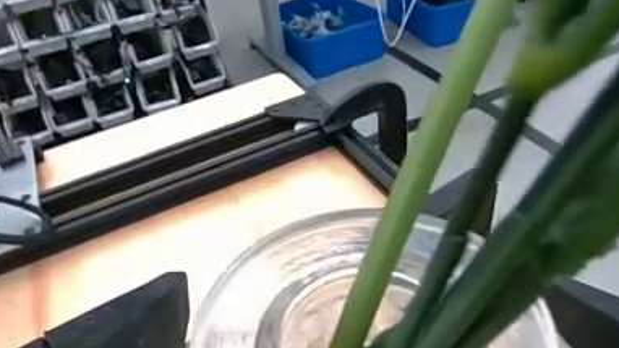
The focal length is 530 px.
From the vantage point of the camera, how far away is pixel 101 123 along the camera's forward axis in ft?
6.76

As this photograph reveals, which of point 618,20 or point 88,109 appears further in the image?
point 88,109

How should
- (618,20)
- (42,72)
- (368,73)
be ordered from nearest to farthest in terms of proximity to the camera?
(618,20) → (42,72) → (368,73)

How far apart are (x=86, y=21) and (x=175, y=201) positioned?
1.69 meters

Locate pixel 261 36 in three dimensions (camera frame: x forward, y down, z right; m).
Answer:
(2.831, -0.727, -0.255)

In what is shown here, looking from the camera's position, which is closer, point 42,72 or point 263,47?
point 42,72

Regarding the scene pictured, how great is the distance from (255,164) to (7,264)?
234mm

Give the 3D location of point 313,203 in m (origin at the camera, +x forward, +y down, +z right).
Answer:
(0.470, 0.027, 0.004)

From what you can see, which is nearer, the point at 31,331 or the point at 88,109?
the point at 31,331

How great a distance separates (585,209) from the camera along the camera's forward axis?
6.5 cm

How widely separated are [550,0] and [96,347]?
74 mm

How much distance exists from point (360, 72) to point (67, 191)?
7.028ft

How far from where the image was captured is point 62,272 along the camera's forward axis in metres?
0.44

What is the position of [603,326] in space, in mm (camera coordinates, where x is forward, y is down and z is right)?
(83, 25, 48)

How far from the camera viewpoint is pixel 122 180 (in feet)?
1.65

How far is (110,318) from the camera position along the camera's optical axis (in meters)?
0.08

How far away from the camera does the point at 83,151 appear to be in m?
0.58

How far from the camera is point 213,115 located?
0.61 m

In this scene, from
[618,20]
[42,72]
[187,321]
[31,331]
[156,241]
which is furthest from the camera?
[42,72]

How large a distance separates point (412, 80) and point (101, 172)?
2.05 m

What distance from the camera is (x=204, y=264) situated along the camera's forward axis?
0.42 m

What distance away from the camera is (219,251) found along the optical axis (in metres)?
0.43

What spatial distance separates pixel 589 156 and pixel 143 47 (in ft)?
7.05
